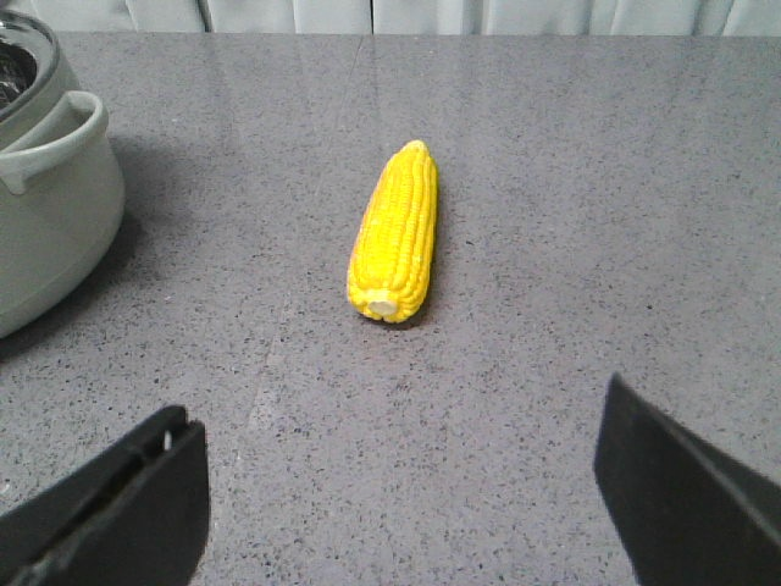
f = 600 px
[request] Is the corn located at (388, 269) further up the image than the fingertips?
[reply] yes
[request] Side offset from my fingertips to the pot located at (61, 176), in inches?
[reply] 7.6 left
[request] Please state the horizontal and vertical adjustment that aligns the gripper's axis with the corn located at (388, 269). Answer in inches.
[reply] 0.1 left, then 2.0 down
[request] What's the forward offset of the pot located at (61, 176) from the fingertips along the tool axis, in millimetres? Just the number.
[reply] 251
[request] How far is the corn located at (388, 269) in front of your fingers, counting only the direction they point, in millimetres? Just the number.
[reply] 240
